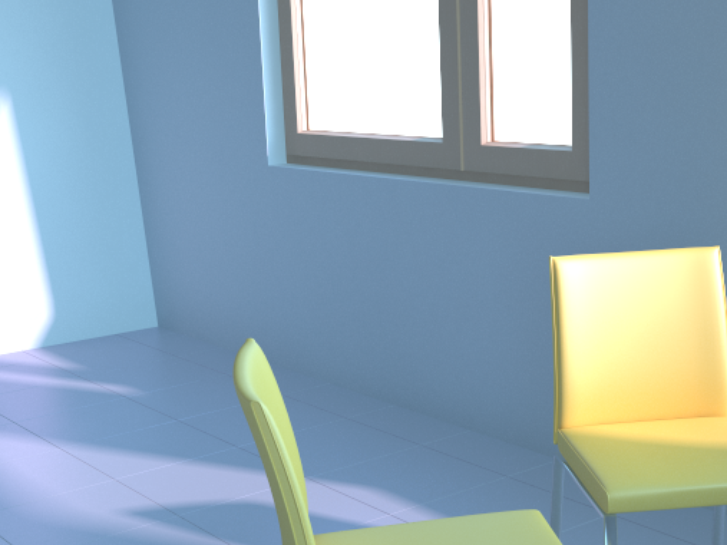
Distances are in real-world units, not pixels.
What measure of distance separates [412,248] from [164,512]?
1123 millimetres

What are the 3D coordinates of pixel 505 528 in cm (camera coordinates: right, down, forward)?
(22, 40, 198)

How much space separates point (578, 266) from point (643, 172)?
62 centimetres

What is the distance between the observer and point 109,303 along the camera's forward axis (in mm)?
5074

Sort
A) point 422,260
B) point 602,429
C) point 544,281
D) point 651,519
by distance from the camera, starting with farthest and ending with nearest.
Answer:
point 422,260 > point 544,281 > point 651,519 > point 602,429

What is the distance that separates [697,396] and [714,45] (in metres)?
0.81

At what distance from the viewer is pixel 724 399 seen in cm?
253

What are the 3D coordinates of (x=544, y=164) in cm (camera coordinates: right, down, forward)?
(48, -28, 337)

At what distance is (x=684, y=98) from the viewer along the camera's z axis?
2.91 meters

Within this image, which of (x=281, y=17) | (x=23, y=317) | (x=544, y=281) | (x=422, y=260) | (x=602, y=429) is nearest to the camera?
(x=602, y=429)

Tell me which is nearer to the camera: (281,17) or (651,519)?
(651,519)

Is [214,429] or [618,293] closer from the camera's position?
[618,293]

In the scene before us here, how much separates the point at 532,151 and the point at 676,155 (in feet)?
1.72

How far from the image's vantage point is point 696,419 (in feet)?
8.24

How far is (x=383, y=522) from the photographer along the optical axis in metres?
3.03

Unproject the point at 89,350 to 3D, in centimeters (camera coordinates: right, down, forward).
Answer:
(-105, 30, 484)

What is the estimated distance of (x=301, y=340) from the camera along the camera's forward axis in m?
4.34

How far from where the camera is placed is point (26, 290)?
4869mm

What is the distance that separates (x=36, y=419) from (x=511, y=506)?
65.1 inches

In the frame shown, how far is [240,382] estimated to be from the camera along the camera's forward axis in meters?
1.72

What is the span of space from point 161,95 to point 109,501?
2.08 metres

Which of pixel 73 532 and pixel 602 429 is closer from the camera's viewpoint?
pixel 602 429

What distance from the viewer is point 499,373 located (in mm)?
3553
